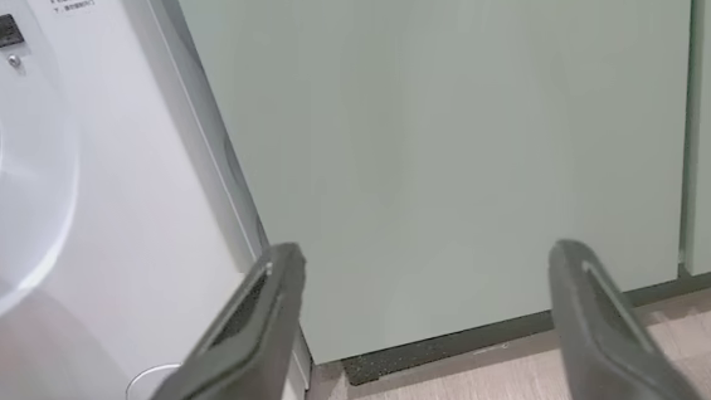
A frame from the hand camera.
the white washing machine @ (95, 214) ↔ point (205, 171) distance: 102 millimeters.
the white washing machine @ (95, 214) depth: 559 millimeters.
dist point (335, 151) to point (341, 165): 15 millimeters.
